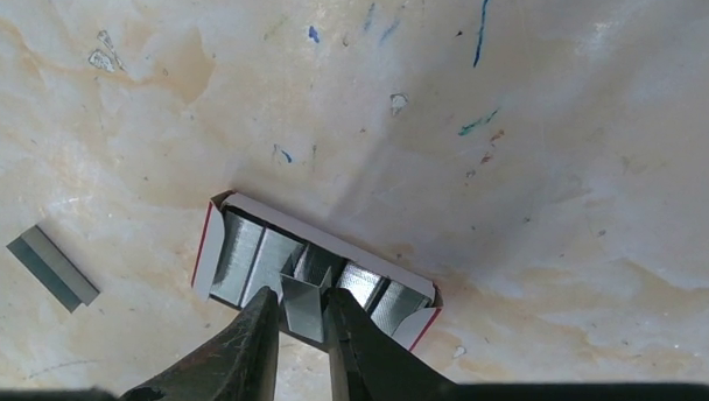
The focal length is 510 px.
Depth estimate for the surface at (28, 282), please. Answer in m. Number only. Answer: 0.202
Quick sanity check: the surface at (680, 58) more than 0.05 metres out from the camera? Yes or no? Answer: Yes.
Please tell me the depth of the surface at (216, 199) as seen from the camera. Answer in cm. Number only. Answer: 14.3
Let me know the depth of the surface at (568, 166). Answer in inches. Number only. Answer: 4.9
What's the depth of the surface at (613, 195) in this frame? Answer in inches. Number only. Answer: 4.9
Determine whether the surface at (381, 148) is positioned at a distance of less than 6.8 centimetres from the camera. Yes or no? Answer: No.
